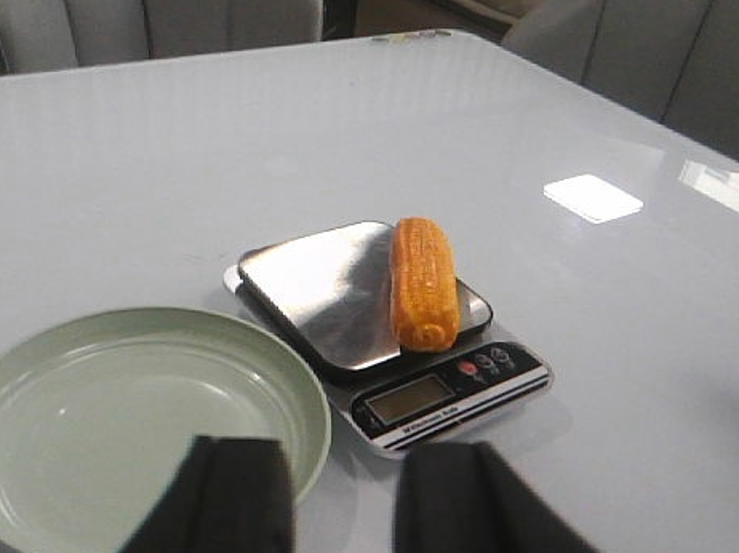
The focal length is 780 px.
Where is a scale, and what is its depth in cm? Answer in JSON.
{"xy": [319, 288], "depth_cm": 52.5}
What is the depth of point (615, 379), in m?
0.548
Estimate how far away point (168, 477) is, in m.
0.424
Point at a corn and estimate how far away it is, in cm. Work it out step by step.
Position in the image: (424, 302)
Edge pixels: (391, 284), (455, 284)
Span in pixels = 455 - 391 = 64 px
Actual span ≈ 3.9 cm
Distance = focal length · actual span / span in pixels = 780 · 3.9 / 64 = 47.5 cm
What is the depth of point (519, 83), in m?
1.005
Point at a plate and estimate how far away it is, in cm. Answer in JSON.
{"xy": [72, 432], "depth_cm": 43.8}
